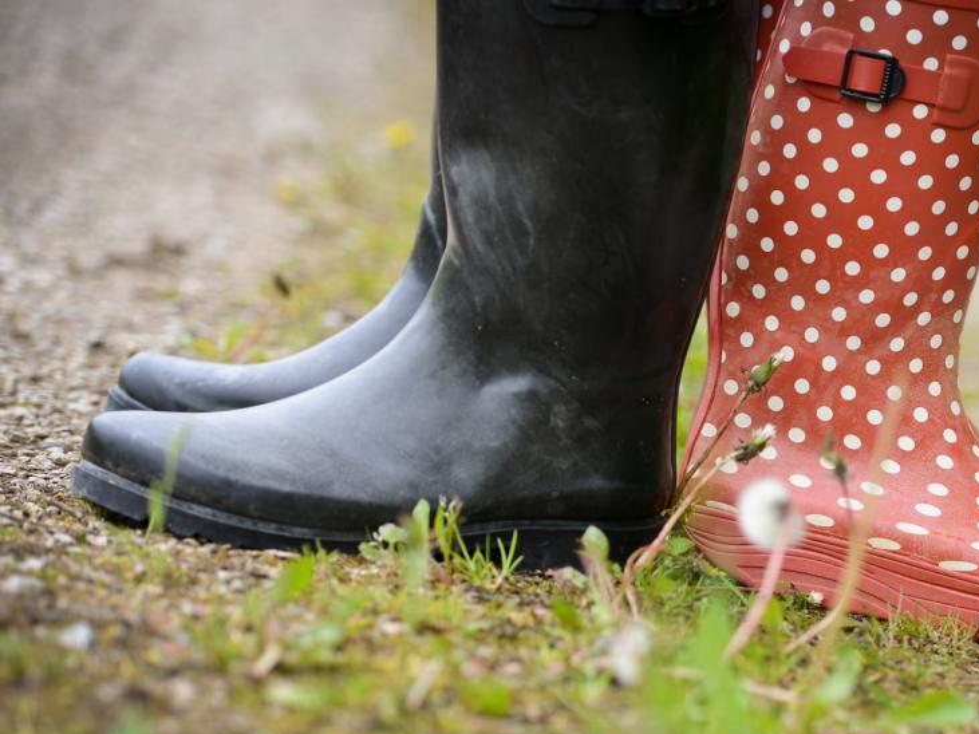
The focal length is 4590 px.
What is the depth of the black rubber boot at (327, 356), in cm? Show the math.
Opposite edges: (106, 409), (438, 161)
Physical size ≈ 23.5 cm
Apparent size = √((438 - 106)² + (409 - 161)²) = 414 px
Depth = focal length · physical size / apparent size = 4590 · 23.5 / 414 = 260.5 cm
